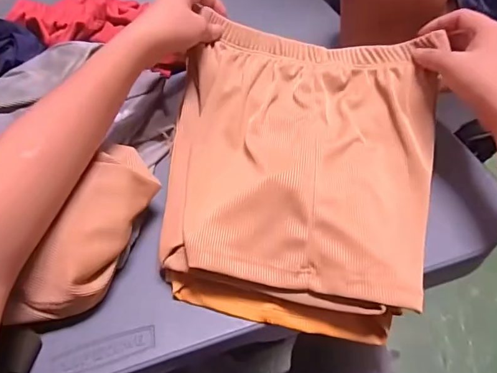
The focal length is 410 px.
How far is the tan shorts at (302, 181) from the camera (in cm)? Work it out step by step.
Endpoints: (311, 44), (288, 299)
Real size ≈ 22.1 cm
Size in the image = √((311 − 288)² + (299 − 44)²) = 256 px
Distance = focal length × real size / size in the image = 410 × 22.1 / 256 = 35.4 cm
